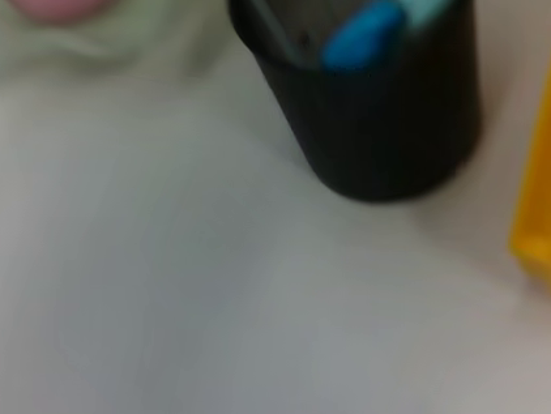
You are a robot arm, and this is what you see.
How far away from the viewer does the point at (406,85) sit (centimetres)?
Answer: 25.7 centimetres.
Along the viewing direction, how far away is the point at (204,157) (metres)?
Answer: 0.369 metres.
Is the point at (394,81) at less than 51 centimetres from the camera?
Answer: Yes.
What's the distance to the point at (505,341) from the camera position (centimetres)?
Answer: 29.6 centimetres.
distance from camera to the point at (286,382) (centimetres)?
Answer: 31.4 centimetres.
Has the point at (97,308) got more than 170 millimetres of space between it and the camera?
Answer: Yes.
